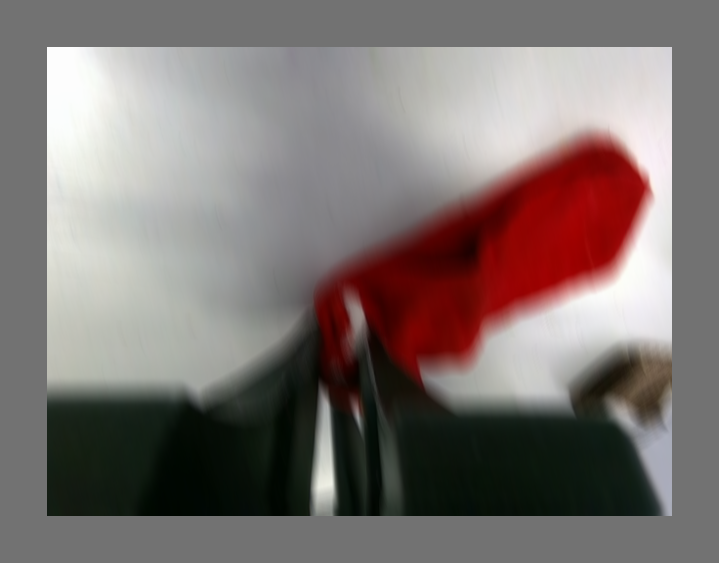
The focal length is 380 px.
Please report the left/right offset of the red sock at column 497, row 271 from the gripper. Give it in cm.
6.2 right
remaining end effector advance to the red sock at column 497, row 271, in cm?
2.2
